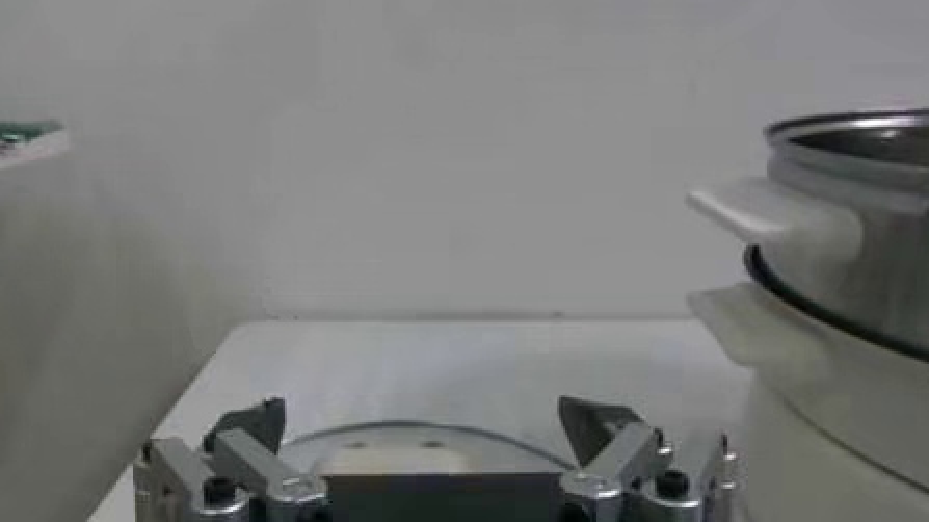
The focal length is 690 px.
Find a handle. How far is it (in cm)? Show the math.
Location: (753, 206)
Edge pixels: (697, 189), (859, 247)
Apparent size = √((859 − 697)² + (247 − 189)²) = 172 px
Actual size ≈ 8.0 cm
Distance = focal length × actual size / apparent size = 690 × 8.0 / 172 = 32.1 cm
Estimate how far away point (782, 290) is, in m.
0.337
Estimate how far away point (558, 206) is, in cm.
65.8
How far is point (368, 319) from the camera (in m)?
0.705
